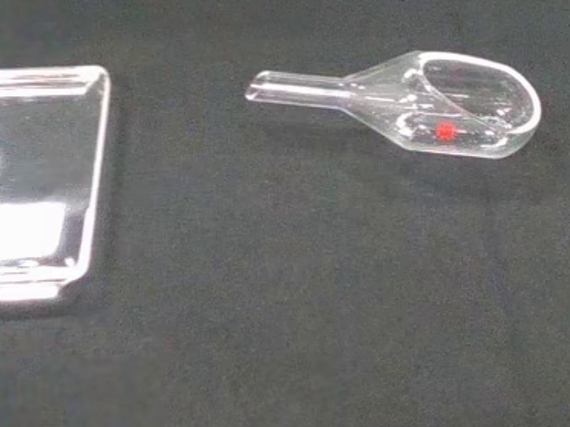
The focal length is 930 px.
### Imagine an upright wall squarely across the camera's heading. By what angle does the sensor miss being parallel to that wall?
53 degrees

